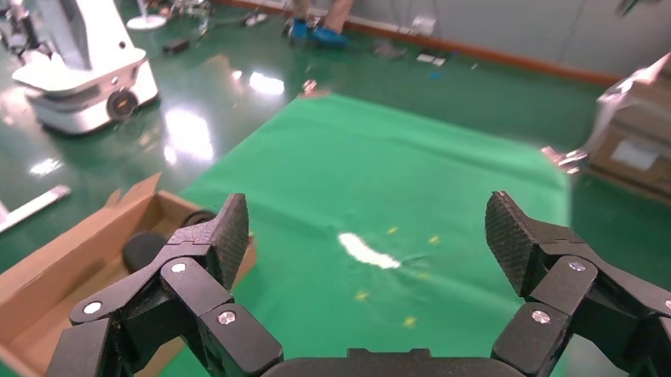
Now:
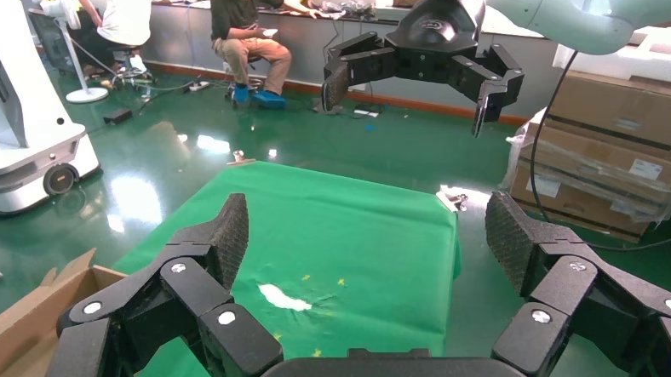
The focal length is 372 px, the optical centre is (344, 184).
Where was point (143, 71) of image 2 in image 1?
[201, 1]
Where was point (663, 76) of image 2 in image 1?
out of view
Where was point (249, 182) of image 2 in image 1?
[321, 117]
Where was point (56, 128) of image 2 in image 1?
[118, 52]
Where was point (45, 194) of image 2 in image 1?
[108, 118]
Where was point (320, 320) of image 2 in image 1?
[411, 282]
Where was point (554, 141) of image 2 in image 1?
[661, 104]
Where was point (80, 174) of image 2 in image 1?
[140, 101]
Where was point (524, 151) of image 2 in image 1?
[620, 113]
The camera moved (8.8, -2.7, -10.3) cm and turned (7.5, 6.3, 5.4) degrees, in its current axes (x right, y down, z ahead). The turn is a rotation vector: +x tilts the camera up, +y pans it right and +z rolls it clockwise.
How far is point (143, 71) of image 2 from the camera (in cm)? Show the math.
Same point in image 1: (201, 1)
Lens distortion: small
With the camera's turn undone = (201, 1) rotated by (-7.5, -6.3, -5.4) degrees = (146, 66)
Disparity in y = 66 - 71 = -5 px, too small to triangulate
Depth by eye ≈ 381.3 cm
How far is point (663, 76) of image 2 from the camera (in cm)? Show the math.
Same point in image 1: out of view, so can't triangulate
Depth by eye ≈ 161.6 cm
